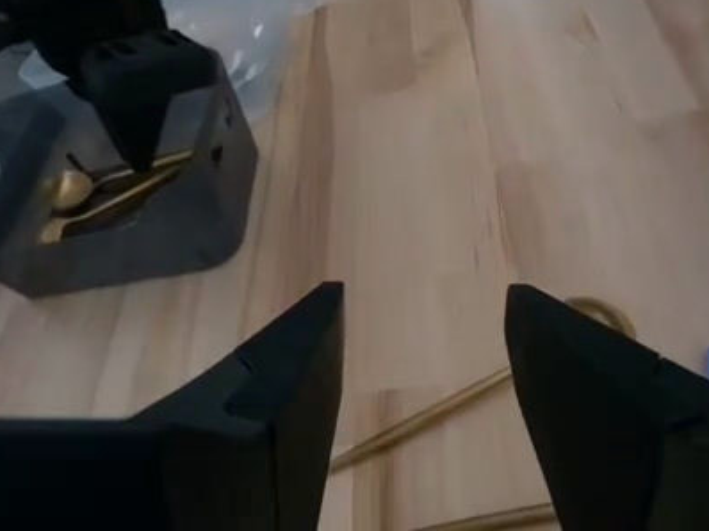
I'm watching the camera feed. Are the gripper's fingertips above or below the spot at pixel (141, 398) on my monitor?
Above.

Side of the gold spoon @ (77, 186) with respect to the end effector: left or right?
Left.

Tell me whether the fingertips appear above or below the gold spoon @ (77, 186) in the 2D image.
Below.

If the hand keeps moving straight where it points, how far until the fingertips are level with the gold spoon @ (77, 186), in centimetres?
33.4 centimetres.

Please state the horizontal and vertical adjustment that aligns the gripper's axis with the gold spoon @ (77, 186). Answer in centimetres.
Left: 25.2 centimetres and down: 7.7 centimetres.

